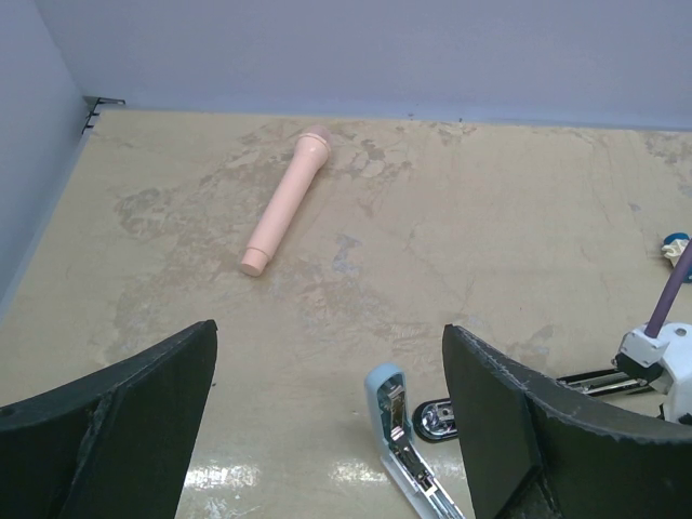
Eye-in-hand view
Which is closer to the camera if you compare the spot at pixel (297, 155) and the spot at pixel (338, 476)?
The spot at pixel (338, 476)
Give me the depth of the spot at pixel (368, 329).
17.5 inches
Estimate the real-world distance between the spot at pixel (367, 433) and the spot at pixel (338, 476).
1.7 inches
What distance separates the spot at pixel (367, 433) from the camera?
15.1 inches
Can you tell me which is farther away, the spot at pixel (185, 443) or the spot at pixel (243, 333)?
The spot at pixel (243, 333)
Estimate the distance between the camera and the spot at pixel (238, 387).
15.6 inches
